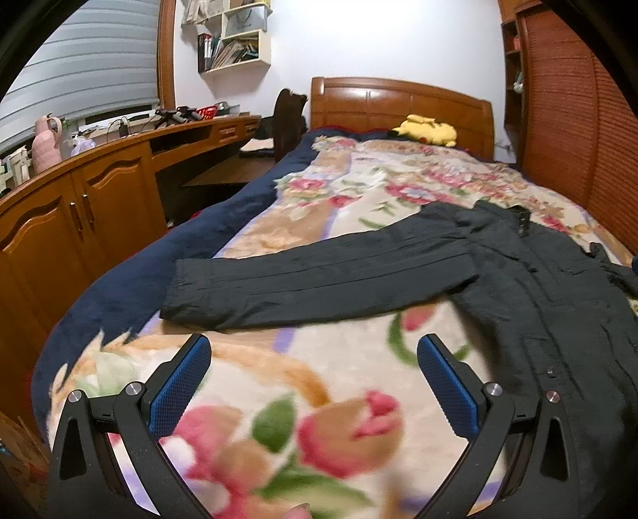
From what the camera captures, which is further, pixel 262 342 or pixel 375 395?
pixel 262 342

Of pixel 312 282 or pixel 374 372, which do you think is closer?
pixel 374 372

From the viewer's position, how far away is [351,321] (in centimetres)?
23.2

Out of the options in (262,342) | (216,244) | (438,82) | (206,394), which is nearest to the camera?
(206,394)

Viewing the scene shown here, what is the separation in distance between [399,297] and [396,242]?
0.357 feet

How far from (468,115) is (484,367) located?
186.1 cm

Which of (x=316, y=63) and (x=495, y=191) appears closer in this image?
(x=495, y=191)

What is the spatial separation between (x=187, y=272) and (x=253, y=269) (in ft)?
0.27

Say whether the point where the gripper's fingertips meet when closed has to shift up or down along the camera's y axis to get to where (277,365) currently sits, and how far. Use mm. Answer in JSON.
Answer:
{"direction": "down", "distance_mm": 44}

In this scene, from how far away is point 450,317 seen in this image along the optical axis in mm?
231

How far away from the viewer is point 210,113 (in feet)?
4.08

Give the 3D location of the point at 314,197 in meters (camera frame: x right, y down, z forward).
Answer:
(0.001, -0.160, 0.534)

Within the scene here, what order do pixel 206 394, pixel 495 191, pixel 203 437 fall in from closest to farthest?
pixel 203 437
pixel 206 394
pixel 495 191

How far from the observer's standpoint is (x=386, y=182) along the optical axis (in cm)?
62.3

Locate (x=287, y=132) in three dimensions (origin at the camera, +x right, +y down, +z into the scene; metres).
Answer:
(-0.131, -0.664, 1.067)

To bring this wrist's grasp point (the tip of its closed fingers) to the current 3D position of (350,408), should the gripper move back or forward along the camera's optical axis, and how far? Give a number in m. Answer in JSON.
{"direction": "forward", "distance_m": 0.023}

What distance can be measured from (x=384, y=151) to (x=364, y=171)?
0.51 meters

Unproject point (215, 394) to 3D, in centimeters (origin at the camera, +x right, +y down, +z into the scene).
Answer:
(-7.5, 9.5, 16.1)

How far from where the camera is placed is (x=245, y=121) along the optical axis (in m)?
1.40

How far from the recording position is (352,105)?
1403 millimetres

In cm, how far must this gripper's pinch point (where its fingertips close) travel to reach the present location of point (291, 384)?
6.9

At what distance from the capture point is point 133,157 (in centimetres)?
64.0

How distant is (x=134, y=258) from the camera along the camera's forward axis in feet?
1.02

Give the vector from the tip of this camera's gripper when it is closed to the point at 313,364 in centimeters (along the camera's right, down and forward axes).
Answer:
(0.0, 4.3, 5.9)

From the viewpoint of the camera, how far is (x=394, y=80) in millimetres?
1270

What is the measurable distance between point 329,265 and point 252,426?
203 mm

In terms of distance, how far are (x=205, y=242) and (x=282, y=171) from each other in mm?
493
